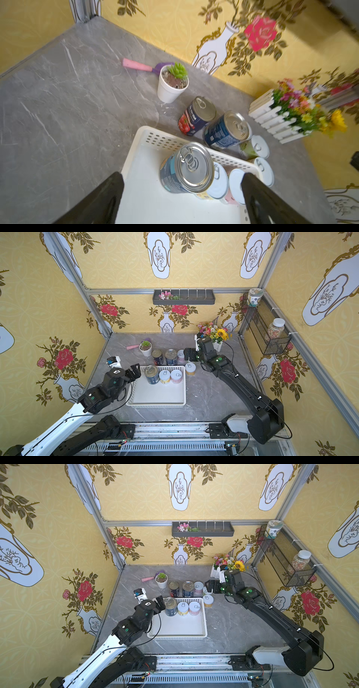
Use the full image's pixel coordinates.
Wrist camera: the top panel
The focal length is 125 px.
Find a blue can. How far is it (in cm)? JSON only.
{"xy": [186, 168], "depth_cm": 23.4}
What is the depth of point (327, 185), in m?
0.542
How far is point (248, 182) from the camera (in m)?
0.087
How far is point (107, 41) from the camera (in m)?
0.457
